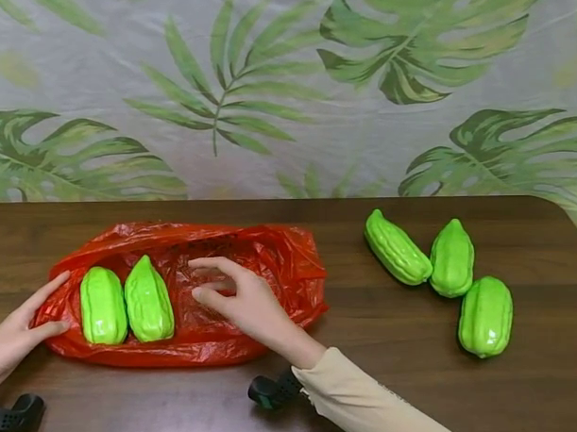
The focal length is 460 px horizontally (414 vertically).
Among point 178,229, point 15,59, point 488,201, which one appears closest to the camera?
point 15,59

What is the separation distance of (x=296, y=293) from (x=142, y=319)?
0.583 feet

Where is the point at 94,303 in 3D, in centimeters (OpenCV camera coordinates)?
(-22.1, 11.1, 50.2)

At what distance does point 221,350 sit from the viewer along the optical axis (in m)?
0.51

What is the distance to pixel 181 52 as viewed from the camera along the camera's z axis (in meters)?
0.47

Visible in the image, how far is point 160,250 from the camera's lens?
1.990 ft

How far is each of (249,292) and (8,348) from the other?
249mm

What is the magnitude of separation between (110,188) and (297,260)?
1.005 ft

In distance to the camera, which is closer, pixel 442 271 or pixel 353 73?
pixel 353 73

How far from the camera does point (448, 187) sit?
73.2cm

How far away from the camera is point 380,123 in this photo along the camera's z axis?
0.61 metres

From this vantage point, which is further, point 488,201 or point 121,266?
point 488,201

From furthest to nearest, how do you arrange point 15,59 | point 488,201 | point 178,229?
point 488,201
point 178,229
point 15,59

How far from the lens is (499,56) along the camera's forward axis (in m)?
0.54

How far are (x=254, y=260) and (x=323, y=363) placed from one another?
0.744 feet

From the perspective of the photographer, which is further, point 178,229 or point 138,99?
point 178,229

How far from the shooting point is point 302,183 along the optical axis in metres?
0.68

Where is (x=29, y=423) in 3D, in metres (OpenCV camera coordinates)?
(-0.259, 0.232, 0.437)

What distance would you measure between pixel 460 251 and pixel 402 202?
16.5cm

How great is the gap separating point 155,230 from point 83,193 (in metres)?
0.16

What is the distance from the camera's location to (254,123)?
0.57 meters

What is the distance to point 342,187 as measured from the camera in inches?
27.43

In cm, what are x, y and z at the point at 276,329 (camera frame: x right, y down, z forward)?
(-1.3, 12.0, 44.0)
